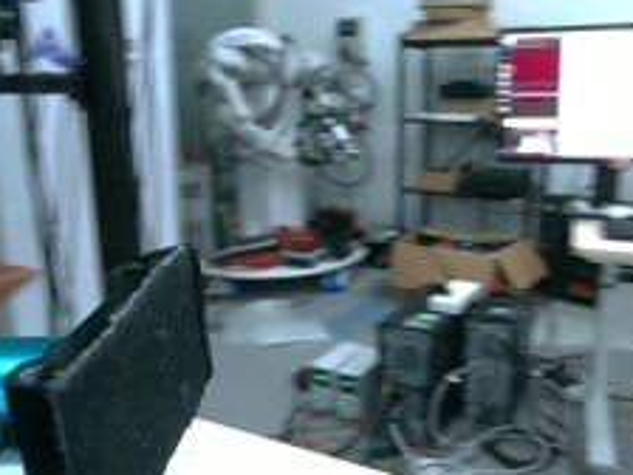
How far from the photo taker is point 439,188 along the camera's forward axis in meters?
3.14

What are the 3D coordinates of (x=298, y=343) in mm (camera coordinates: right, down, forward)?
(-66, 422, 2473)

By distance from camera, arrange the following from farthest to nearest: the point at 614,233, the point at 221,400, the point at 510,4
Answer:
the point at 510,4 → the point at 221,400 → the point at 614,233

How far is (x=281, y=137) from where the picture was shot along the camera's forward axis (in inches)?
118.91

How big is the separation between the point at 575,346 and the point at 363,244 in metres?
1.32

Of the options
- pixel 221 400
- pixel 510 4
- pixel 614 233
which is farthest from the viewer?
pixel 510 4

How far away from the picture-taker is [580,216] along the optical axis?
160.1cm

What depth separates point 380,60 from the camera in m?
3.42

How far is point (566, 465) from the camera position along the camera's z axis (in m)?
1.64

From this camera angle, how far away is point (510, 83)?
5.418 ft

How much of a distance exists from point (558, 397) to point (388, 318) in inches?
28.15

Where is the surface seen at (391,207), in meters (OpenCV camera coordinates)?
(0.442, -0.173, 3.554)

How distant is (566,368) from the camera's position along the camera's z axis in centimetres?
205.0

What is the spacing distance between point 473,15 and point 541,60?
4.764 feet

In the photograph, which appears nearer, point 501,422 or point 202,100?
point 501,422

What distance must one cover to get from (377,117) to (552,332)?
1616mm

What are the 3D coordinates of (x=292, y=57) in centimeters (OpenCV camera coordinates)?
(-11.2, -90.6, 314.5)

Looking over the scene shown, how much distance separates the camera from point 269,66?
3064mm

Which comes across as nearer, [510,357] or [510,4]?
[510,357]

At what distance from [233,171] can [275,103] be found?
16.81 inches

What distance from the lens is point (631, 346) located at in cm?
235.4

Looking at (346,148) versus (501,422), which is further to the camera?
(346,148)

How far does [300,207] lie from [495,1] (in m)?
1.47
